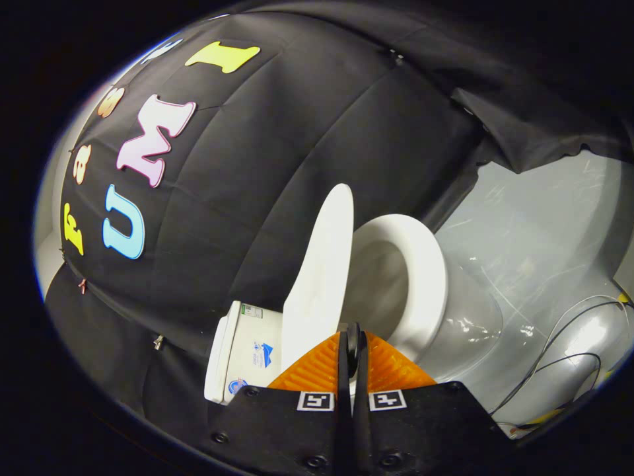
For pixel <230, 147> versus pixel <338, 354>, the deeper object is pixel <230, 147>.
Behind pixel <379, 90>, at a greater camera distance, sits pixel <179, 261>, by 20.7 cm.
For pixel <517, 166> versus pixel <234, 277>, the deeper object is pixel <234, 277>.
The scene depth at pixel <300, 396> is 6.3 cm.
